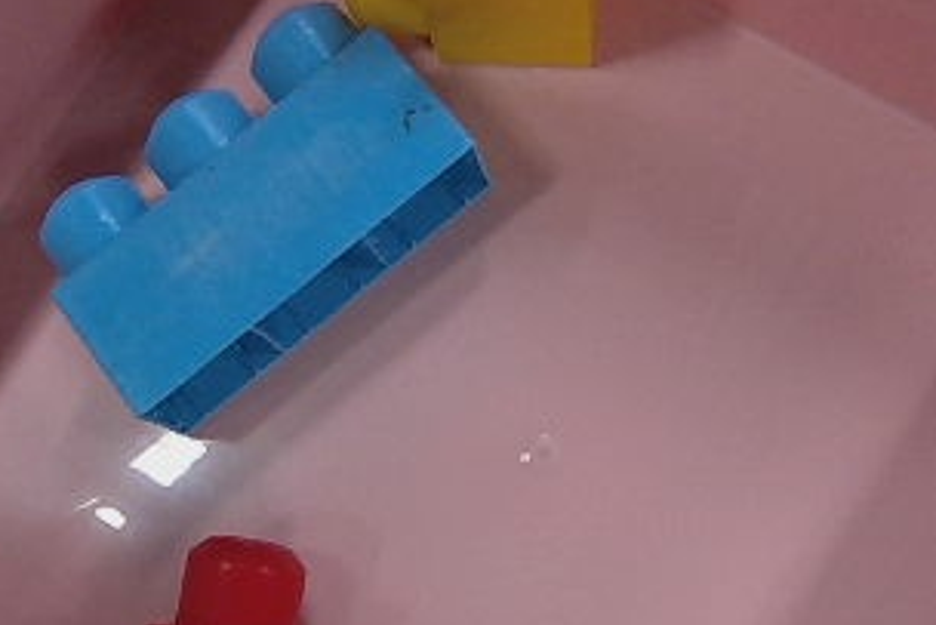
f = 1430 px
Question: What is the real-world size of the blue block near (287, 213) at its longest? (in centimeters)
Answer: 9.5

Question: How wide do my fingers need to spread to hold the blue block near (287, 213)? (in centimeters)
Answer: 6.2

